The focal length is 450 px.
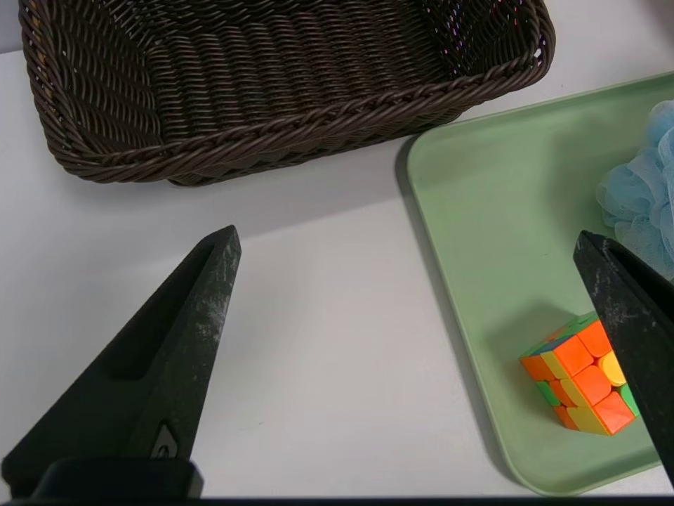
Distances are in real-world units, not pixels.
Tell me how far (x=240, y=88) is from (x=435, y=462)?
0.310 metres

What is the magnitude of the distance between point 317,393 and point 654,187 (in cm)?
25.5

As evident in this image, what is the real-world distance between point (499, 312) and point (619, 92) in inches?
8.58

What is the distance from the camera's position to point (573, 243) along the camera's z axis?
324 mm

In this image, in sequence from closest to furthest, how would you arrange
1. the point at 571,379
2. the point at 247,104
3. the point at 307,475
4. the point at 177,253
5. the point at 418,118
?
the point at 571,379
the point at 307,475
the point at 418,118
the point at 177,253
the point at 247,104

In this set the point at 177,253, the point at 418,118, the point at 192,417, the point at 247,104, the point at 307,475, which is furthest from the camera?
the point at 247,104

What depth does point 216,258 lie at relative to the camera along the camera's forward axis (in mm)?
109

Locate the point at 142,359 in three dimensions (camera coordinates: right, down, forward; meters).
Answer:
(-0.034, 0.019, 0.082)

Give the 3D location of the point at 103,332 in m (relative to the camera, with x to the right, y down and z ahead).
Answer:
(-0.160, 0.055, 0.323)

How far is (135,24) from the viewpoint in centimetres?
36.1

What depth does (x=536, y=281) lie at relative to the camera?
317 mm

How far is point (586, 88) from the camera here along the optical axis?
1.204ft

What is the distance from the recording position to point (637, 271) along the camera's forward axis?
0.096 m

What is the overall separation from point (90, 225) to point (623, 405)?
0.373 metres

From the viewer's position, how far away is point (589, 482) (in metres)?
0.275

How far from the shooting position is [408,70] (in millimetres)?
367

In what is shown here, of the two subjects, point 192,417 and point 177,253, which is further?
point 177,253

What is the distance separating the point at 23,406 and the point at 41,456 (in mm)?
304

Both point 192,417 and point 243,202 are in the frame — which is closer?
point 192,417

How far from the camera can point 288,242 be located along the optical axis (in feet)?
1.105

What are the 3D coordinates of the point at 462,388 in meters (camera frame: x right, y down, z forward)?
(0.085, 0.091, 0.300)

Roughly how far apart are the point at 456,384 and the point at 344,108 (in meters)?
0.192

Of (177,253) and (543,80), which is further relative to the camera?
(543,80)
